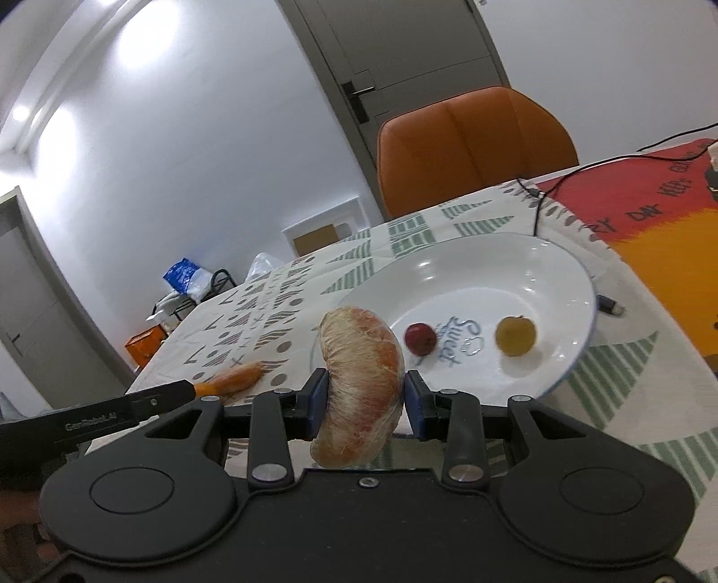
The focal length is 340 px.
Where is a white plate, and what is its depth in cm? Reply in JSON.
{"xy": [465, 284], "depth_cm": 27.9}
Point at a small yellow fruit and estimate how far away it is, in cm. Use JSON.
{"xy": [514, 335], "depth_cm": 19.3}
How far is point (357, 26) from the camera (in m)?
1.221
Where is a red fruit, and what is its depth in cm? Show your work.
Pixel: (420, 337)
Edges: (408, 327), (432, 350)
Apparent size = √((432 − 408)² + (350 − 327)²) = 33 px
Physical size ≈ 2.4 cm
Depth = focal length × physical size ÷ apparent size = 340 × 2.4 ÷ 33 = 24.7 cm
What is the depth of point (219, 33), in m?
1.211
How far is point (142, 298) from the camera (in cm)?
205.0
